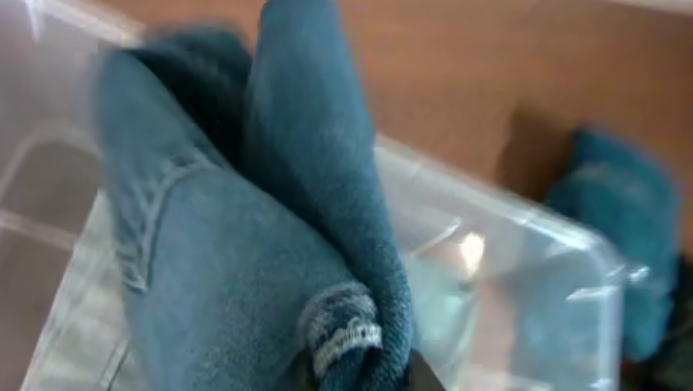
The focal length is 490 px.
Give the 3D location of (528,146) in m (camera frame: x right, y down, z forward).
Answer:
(0.182, -0.049, 0.482)

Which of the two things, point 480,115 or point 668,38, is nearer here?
point 480,115

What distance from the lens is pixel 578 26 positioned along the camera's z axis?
561 mm

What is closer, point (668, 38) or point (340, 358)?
point (340, 358)

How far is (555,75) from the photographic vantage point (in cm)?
52.5

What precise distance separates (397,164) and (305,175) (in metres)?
0.17

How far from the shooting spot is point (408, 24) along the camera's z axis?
0.47 m

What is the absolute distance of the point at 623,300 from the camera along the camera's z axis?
386 millimetres

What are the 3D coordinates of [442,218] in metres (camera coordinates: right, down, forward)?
(0.066, 0.016, 0.331)

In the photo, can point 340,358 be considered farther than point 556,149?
No

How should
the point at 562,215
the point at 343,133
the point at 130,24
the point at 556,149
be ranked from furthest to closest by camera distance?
1. the point at 556,149
2. the point at 562,215
3. the point at 130,24
4. the point at 343,133

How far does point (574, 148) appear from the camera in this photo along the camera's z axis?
464 millimetres

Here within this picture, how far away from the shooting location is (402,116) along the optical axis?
43.9 centimetres

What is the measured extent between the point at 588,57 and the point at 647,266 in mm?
269

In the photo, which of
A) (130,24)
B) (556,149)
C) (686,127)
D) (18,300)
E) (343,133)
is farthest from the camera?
(686,127)

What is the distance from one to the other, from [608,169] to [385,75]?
0.720ft

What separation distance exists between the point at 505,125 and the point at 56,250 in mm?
394

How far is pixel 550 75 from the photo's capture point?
523 millimetres

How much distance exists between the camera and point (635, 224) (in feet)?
1.34

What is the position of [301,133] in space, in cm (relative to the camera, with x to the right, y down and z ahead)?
(-1.1, -1.6, 12.5)

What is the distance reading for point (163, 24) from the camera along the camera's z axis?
1.264 feet

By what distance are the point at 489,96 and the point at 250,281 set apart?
42.9 cm

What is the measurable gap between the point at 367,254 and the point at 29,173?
0.992 ft
